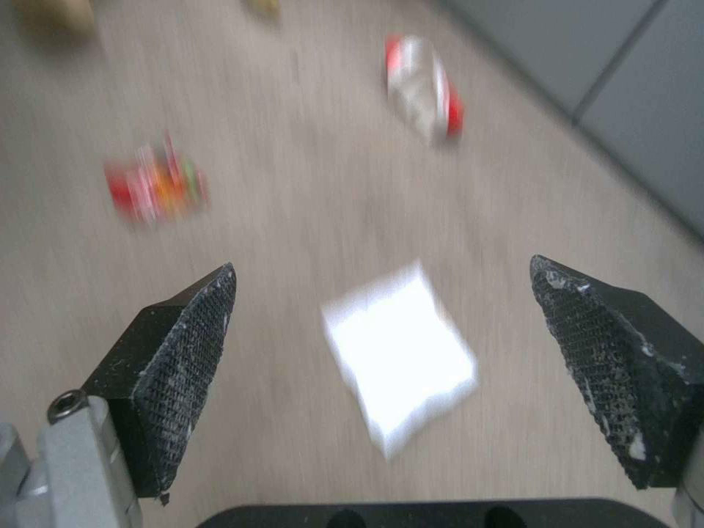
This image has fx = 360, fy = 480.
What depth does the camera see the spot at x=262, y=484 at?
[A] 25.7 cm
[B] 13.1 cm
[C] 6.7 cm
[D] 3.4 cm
A
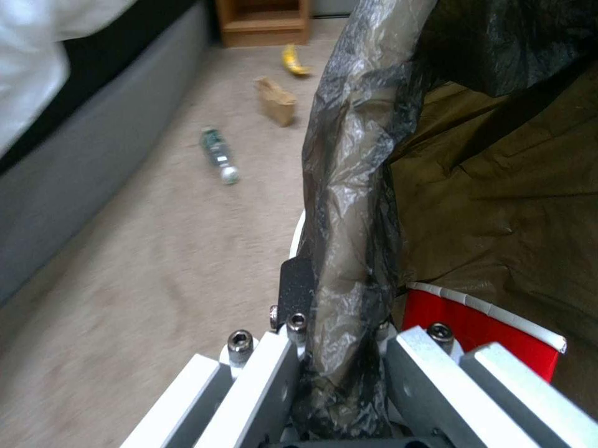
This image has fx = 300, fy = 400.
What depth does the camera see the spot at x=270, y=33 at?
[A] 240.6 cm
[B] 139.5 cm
B
